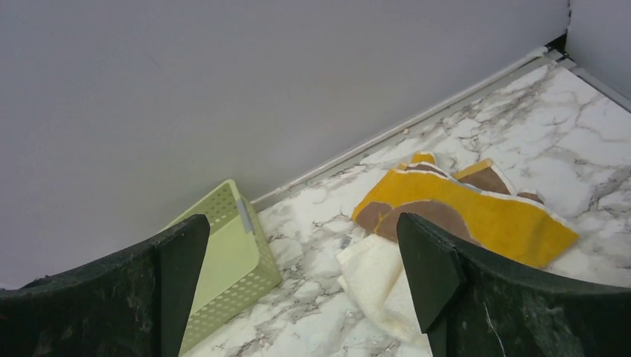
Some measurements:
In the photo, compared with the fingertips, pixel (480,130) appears higher.
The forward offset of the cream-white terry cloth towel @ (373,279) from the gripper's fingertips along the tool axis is 8.2 cm.
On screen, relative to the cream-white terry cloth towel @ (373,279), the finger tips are higher.
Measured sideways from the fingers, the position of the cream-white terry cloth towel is 7.8 cm right.
